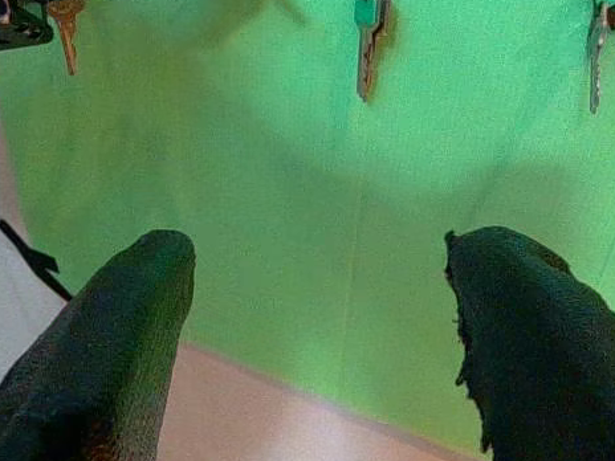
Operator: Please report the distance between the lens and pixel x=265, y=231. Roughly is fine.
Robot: 13in.
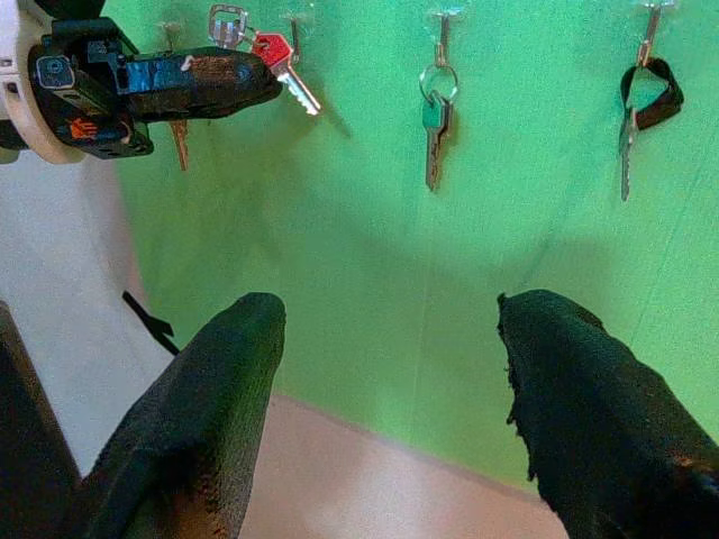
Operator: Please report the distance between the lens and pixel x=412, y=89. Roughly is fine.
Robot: 10in.
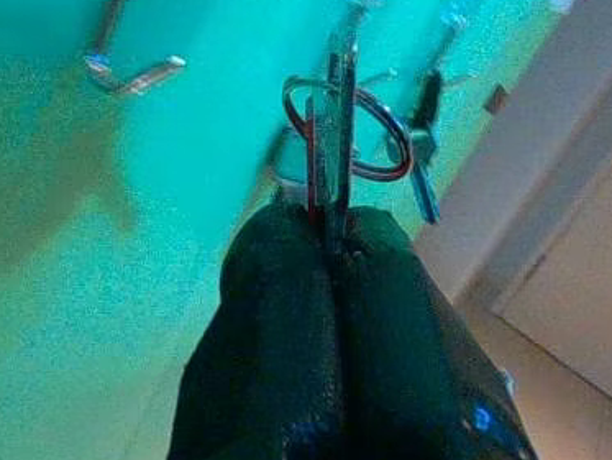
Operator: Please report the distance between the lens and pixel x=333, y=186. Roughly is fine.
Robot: 4in.
